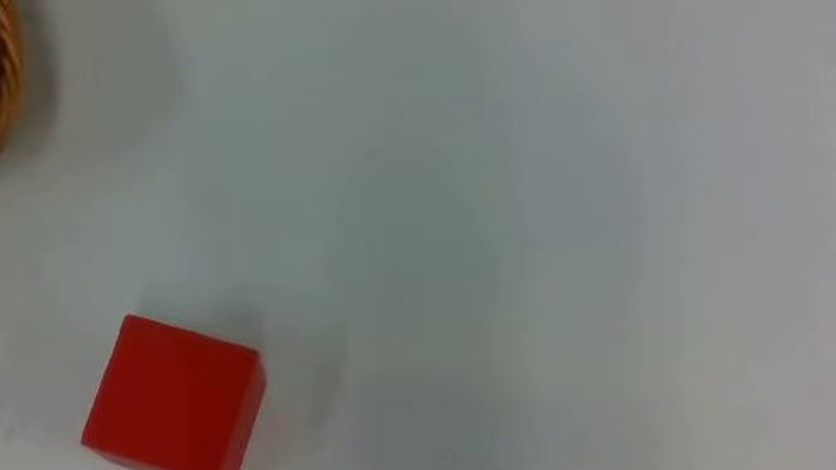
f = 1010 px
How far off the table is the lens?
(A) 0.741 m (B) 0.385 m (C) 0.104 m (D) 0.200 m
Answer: B
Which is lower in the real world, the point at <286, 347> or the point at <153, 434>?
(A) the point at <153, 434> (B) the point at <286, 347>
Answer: B
